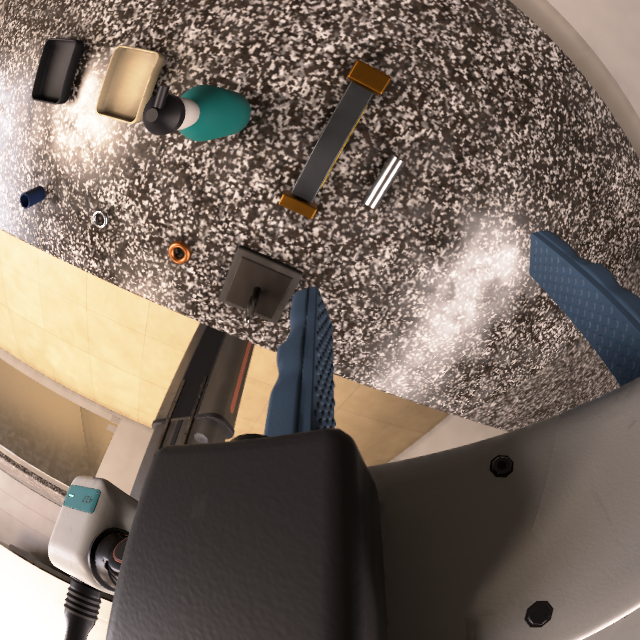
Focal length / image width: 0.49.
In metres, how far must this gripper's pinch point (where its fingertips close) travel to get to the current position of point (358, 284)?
0.327

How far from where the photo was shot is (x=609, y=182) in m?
0.320

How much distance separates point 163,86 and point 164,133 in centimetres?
3.7

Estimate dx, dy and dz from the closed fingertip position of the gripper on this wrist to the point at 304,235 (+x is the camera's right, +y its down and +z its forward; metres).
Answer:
(-0.024, -0.108, 0.276)

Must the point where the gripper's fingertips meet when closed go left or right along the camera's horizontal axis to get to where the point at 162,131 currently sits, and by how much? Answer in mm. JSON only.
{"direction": "left", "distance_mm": 116}

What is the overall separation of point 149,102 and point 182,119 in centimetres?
3.0

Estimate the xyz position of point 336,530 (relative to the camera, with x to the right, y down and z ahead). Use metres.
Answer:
(0.002, 0.020, 0.026)

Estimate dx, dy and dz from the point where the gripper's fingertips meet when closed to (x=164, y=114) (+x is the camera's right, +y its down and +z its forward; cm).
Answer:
(-10.9, -13.4, 2.7)

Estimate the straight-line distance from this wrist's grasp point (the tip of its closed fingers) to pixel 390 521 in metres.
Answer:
0.103

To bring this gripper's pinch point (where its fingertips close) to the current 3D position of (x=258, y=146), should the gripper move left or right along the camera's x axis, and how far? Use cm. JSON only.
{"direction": "left", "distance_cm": 7.9}

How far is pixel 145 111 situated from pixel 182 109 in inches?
1.12

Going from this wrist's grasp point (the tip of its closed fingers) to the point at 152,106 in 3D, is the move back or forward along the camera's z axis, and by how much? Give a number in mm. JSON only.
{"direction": "forward", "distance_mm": 22}

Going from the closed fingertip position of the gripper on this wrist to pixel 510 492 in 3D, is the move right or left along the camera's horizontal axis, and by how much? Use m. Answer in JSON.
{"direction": "right", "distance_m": 0.027}

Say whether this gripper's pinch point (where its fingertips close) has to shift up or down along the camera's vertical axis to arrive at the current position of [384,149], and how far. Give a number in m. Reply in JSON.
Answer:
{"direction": "up", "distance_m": 0.203}

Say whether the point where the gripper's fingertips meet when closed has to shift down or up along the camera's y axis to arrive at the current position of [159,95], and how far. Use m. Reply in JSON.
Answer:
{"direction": "up", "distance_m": 0.143}

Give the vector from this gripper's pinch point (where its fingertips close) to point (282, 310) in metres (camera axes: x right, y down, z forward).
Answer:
(-0.060, -0.008, 0.334)

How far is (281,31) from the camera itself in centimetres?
25.1

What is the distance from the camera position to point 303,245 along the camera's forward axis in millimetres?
421

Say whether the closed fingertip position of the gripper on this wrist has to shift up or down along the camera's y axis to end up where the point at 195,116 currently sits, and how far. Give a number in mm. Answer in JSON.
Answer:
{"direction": "up", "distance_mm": 157}

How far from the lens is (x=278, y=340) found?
52.3cm
